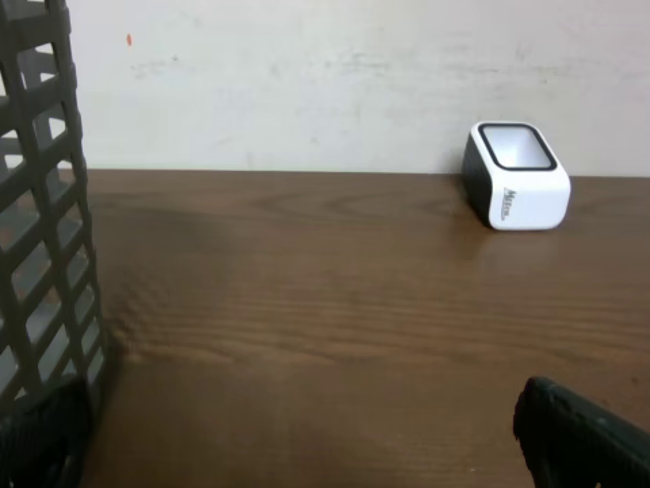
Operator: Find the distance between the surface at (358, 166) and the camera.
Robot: The depth is 613 millimetres.
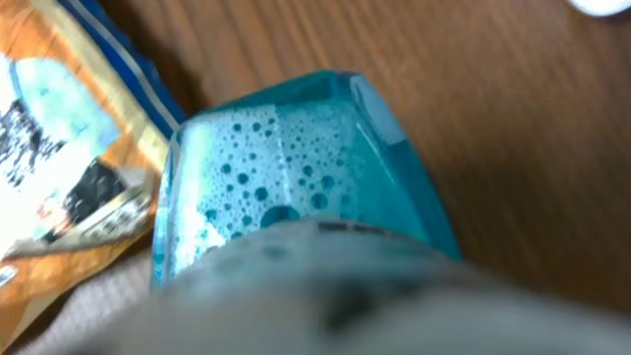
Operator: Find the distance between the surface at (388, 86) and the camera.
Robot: The depth is 180 millimetres.
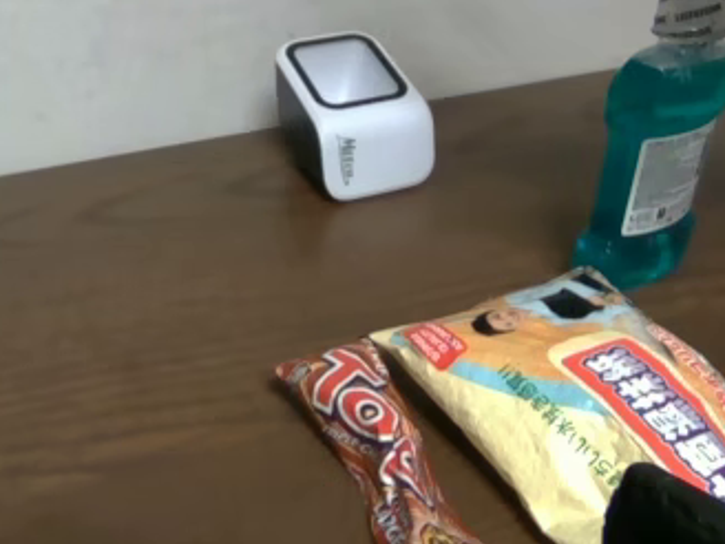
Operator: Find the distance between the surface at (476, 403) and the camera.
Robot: The depth is 314 millimetres.
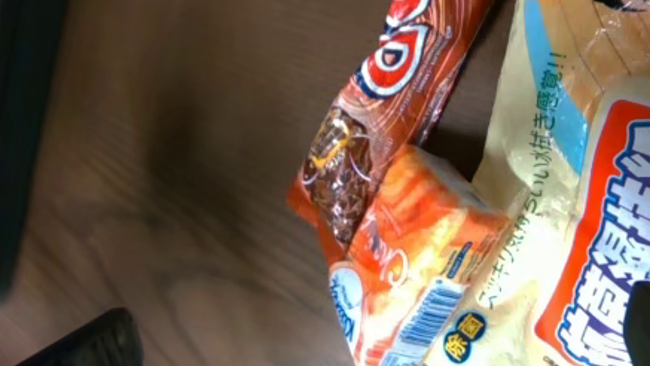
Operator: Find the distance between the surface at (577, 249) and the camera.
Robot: The depth is 142 millimetres.
